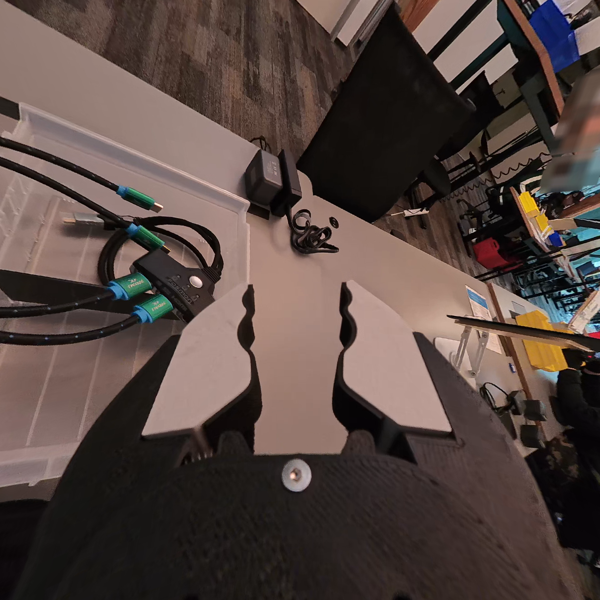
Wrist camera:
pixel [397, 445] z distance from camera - 6.3 centimetres
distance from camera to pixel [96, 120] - 34.6 centimetres
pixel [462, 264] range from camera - 333.7 centimetres
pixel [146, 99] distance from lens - 40.5 centimetres
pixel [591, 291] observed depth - 446.5 centimetres
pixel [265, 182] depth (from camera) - 43.3 centimetres
